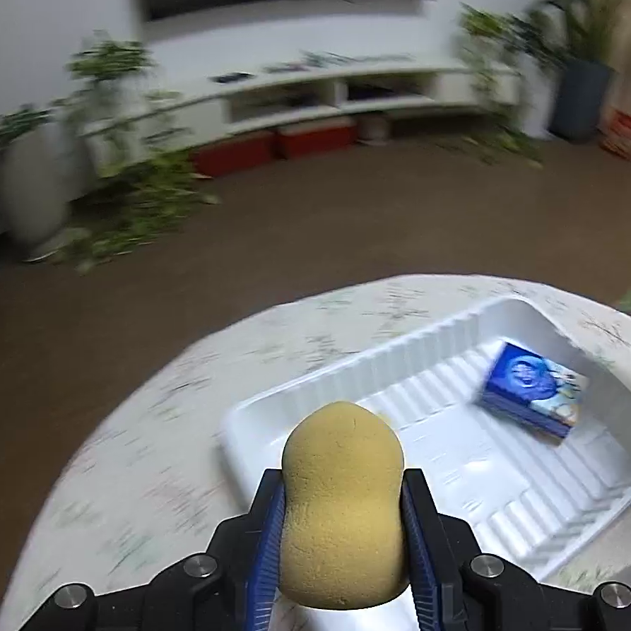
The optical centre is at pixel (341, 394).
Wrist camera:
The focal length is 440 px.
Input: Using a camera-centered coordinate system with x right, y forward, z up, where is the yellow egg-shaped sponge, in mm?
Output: (0, 104, -21)
